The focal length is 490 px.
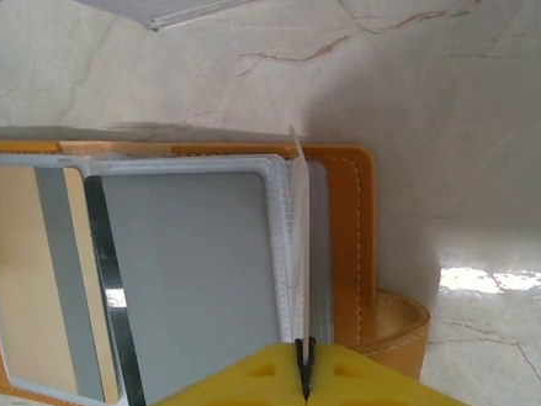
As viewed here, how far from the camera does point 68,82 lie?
155mm

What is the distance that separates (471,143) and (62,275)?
140 millimetres

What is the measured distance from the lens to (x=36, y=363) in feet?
0.640

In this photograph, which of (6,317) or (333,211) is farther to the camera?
(6,317)

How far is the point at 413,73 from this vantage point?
0.111m

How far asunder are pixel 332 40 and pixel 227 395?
84 millimetres

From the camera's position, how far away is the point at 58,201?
0.161 metres

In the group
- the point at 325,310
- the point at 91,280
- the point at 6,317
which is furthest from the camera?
the point at 6,317

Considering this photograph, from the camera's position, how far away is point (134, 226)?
0.149 m

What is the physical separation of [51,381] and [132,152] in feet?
0.345

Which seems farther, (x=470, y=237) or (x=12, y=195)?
(x=12, y=195)

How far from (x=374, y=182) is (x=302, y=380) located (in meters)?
0.061

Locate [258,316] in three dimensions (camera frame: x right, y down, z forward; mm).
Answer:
(-3, 32, 138)

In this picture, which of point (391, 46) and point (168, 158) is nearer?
point (391, 46)

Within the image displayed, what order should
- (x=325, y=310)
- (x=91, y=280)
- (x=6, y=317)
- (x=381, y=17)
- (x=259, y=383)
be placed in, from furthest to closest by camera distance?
(x=6, y=317) > (x=91, y=280) > (x=325, y=310) > (x=381, y=17) > (x=259, y=383)

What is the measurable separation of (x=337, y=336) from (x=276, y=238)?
35 millimetres

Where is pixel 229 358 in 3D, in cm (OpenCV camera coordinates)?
(-1.2, 4.6, 14.6)

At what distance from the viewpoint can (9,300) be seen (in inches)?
7.48

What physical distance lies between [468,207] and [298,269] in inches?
1.81

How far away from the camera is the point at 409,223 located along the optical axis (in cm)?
12.3

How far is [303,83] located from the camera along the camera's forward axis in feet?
0.405

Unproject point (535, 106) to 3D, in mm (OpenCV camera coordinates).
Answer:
(59, -21, 103)

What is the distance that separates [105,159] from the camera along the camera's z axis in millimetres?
149
